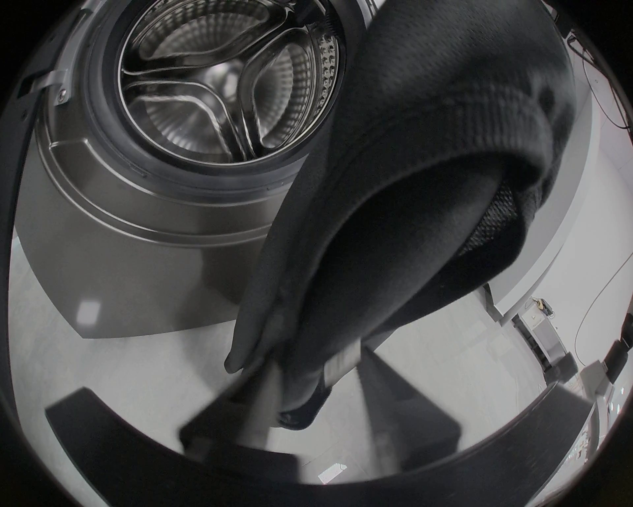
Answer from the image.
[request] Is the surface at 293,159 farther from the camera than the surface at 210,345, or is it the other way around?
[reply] surface at 210,345
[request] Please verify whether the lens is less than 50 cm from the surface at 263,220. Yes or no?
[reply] Yes.
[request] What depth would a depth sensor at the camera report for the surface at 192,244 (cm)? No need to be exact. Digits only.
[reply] 20
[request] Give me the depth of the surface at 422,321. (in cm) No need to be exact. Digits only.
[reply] 67
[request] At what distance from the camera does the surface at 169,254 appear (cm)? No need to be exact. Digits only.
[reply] 18
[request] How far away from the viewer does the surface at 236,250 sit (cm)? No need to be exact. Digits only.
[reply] 24
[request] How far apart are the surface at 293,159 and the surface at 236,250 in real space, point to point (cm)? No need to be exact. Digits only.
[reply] 16
